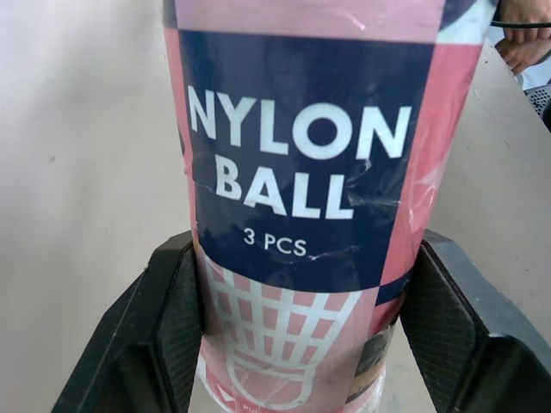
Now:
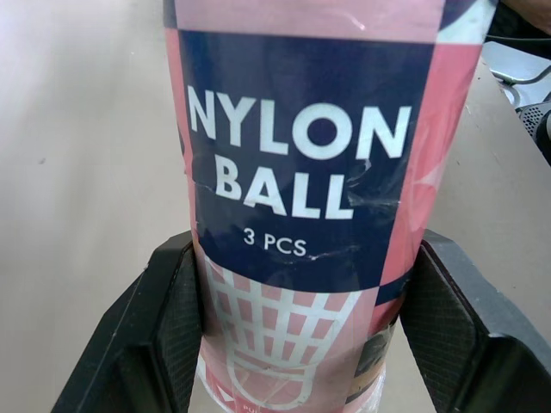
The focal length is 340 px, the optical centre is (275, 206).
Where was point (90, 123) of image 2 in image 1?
[94, 121]
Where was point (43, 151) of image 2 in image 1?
[48, 151]
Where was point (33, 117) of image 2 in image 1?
[37, 117]
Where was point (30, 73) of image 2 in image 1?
[33, 73]
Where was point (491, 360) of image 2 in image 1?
on the gripper
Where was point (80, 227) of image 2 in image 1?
[87, 225]
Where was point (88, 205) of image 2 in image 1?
[94, 202]
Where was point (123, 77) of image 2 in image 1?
[125, 73]
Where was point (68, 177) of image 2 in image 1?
[74, 176]
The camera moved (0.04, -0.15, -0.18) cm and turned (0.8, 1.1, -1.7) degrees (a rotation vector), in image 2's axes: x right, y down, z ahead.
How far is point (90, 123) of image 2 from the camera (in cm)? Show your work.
Match in image 1: (94, 121)
Lens distortion: small
Without the rotation = (94, 121) rotated by (-0.8, -1.1, 1.7) degrees = (89, 120)
Shift in y = 120 − 123 = -3 px, too small to triangulate
Depth ≈ 19.1 cm
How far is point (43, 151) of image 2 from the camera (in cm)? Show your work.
Match in image 1: (48, 151)
Lens distortion: small
Without the rotation = (48, 151) rotated by (-0.8, -1.1, 1.7) degrees = (41, 148)
Shift in y = 148 − 151 = -3 px, too small to triangulate
Depth ≈ 18.0 cm
